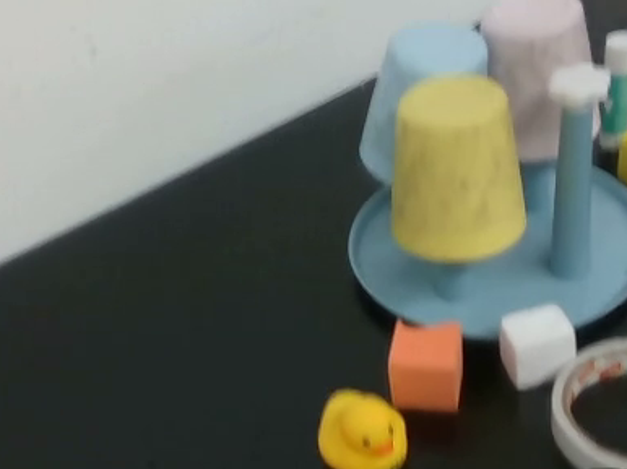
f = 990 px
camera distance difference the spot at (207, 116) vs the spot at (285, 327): 16.8cm
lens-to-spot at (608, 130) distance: 74.9cm
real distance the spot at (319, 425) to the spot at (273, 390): 4.2cm
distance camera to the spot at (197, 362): 61.5cm
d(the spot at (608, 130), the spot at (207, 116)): 30.8cm
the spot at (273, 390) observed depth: 58.8cm
